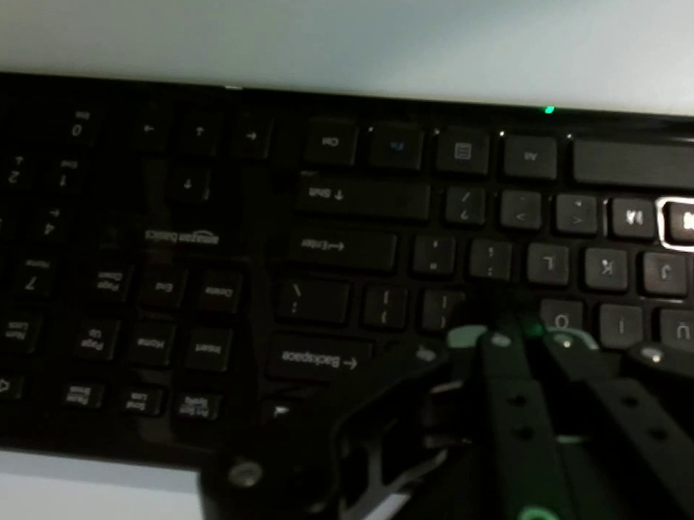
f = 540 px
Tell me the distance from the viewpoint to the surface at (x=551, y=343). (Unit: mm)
122 millimeters
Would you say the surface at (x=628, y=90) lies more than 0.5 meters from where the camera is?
No
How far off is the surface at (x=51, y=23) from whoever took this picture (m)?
0.242 meters
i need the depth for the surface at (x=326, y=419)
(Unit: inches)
3.9 inches
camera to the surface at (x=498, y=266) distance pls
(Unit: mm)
173 millimeters
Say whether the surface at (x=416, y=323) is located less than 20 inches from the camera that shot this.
Yes
